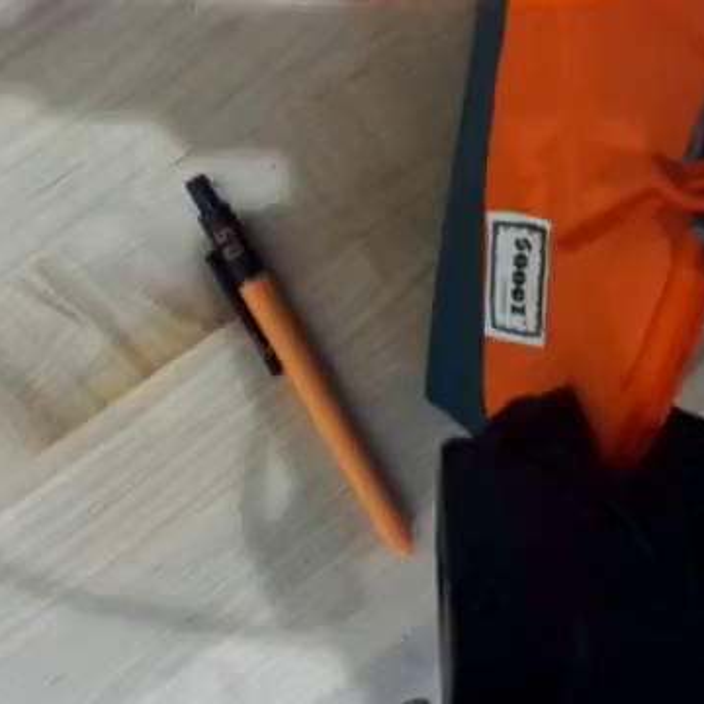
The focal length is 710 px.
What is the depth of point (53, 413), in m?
0.217
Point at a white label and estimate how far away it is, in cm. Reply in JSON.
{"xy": [517, 286], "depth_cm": 20.0}
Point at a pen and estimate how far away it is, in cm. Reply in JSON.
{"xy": [243, 266], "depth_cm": 21.3}
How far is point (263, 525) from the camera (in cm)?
24.5
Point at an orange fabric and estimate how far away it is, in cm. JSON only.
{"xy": [613, 65], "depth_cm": 16.3}
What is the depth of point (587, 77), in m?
0.168
